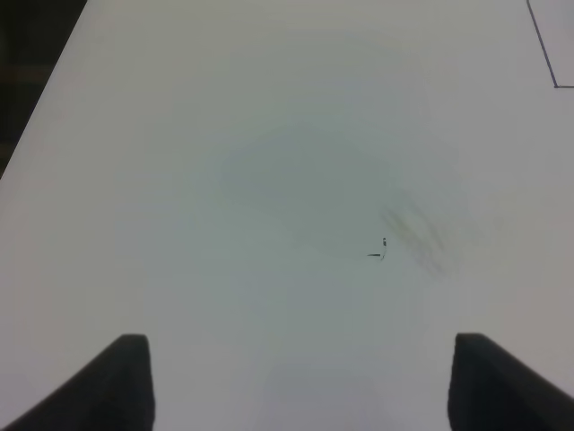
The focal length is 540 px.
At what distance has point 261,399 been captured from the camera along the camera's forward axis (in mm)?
339

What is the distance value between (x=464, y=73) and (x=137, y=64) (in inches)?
12.23

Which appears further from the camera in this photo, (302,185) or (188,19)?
(188,19)

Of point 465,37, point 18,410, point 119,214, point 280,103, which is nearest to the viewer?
point 18,410

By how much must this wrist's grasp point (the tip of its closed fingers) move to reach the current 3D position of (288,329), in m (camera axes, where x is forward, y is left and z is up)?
(0.241, 0.006, -0.044)

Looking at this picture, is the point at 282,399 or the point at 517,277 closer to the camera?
the point at 282,399

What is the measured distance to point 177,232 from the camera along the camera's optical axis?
1.343ft

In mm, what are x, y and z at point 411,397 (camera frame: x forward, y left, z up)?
(341, -74, -111)

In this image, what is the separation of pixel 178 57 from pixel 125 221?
7.75 inches

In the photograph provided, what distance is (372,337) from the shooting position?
0.363 meters

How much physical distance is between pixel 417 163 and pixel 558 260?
0.128 m

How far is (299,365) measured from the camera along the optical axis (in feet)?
1.151

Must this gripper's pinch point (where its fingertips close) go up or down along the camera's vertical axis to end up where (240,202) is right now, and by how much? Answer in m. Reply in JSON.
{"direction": "up", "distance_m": 0.043}

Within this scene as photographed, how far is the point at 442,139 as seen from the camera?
467mm

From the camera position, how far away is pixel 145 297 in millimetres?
377

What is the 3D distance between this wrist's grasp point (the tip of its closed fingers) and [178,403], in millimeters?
240

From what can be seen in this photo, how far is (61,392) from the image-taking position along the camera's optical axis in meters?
0.094

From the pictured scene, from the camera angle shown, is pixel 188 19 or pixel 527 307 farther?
pixel 188 19

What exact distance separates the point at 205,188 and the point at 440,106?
224 millimetres

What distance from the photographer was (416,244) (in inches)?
15.95

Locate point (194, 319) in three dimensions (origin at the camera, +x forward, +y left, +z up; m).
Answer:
(0.369, 0.066, -0.068)

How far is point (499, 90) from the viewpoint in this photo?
0.504 metres

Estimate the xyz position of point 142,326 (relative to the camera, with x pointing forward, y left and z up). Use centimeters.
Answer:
(36.6, 10.0, -7.2)

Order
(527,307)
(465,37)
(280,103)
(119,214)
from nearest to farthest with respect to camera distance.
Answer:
(527,307), (119,214), (280,103), (465,37)

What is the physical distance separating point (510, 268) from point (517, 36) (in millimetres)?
279

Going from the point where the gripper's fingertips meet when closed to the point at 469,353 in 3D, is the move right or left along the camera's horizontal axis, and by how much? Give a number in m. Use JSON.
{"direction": "right", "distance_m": 0.033}

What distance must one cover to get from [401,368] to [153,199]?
8.79 inches
